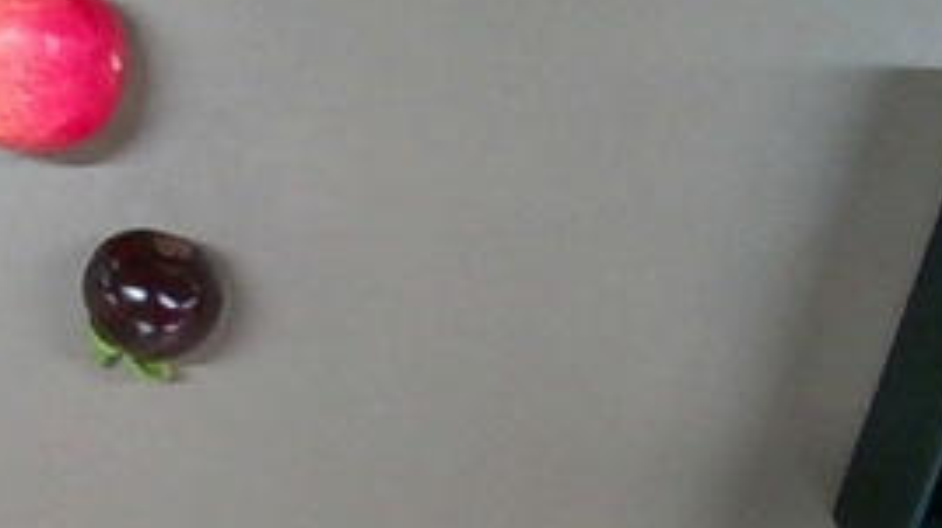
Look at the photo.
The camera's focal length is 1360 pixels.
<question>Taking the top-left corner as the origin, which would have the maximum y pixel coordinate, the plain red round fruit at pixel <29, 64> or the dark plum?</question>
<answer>the dark plum</answer>
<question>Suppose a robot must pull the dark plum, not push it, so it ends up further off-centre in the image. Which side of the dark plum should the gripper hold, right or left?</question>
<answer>left</answer>
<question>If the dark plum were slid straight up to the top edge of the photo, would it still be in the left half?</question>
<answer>yes</answer>
